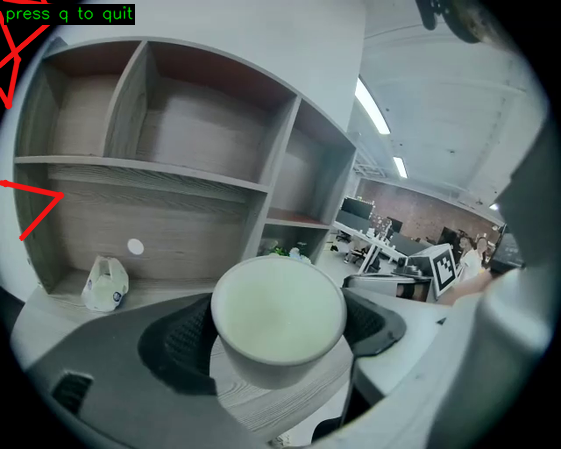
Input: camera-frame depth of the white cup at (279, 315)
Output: ~0.088 m
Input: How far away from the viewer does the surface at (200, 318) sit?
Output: ~0.073 m
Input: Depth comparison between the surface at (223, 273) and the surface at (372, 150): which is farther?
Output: the surface at (372, 150)
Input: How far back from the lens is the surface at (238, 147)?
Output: ~0.310 m
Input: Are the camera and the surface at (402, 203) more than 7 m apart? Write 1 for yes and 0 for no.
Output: 0
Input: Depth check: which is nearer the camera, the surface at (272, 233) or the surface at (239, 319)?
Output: the surface at (239, 319)
